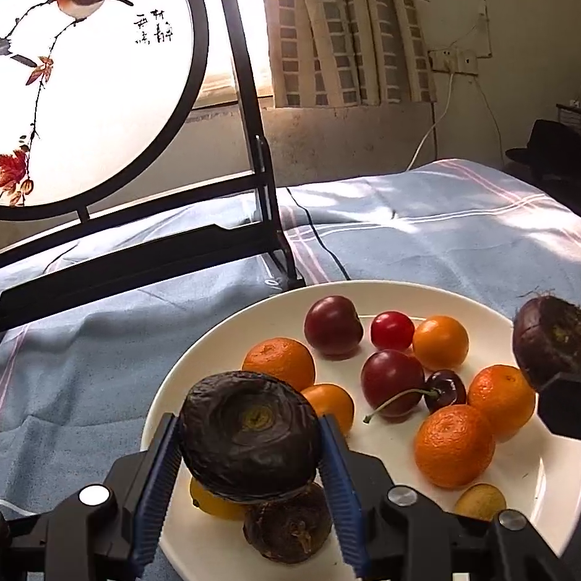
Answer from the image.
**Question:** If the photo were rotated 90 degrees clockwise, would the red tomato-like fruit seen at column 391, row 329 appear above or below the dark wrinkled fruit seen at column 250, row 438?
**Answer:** Below

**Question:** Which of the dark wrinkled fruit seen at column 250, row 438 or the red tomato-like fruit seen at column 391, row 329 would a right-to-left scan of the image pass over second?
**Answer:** The dark wrinkled fruit

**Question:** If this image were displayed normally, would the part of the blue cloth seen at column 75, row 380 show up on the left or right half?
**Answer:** Left

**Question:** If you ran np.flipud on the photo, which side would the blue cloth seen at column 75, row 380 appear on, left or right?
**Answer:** Left

